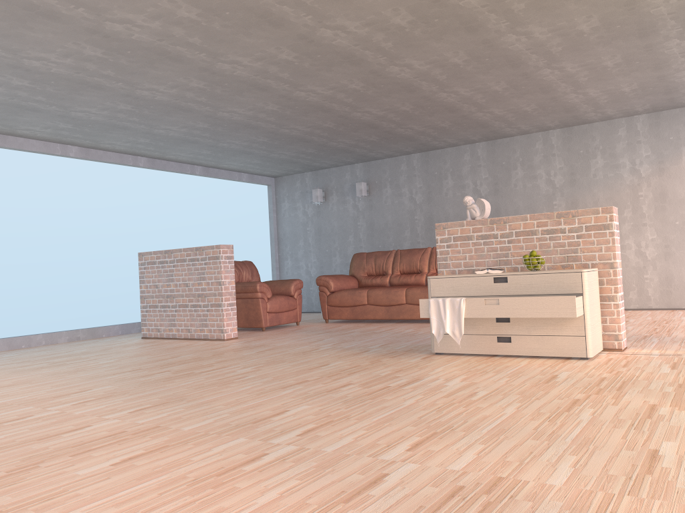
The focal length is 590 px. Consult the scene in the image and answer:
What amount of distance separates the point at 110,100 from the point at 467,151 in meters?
5.08

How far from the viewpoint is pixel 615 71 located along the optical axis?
5.69 metres

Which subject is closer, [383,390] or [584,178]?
[383,390]

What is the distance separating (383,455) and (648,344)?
3.26 meters

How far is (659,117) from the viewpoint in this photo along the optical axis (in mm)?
7374

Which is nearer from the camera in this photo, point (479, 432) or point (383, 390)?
point (479, 432)

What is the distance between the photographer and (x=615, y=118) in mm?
7623

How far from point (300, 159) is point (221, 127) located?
2.38m

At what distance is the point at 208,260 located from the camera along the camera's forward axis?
661cm

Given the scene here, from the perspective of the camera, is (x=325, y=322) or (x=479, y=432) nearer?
(x=479, y=432)

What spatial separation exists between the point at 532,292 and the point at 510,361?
51cm

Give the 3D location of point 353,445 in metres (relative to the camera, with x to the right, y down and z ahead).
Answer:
(0.04, 0.74, 2.32)

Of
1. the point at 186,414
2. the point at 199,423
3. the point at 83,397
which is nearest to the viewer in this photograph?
the point at 199,423

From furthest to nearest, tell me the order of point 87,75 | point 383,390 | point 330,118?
point 330,118 > point 87,75 > point 383,390

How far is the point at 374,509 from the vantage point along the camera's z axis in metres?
1.68

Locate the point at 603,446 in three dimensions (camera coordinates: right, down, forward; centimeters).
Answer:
(94, 69, 214)

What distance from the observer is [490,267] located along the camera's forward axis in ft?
15.8

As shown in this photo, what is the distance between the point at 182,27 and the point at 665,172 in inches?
238

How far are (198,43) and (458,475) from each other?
375cm

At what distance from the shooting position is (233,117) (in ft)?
21.6

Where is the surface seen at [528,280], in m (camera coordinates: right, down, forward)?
(1.31, 0.17, 4.20)

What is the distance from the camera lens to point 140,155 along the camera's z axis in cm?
830

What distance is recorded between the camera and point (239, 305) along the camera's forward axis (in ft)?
24.6
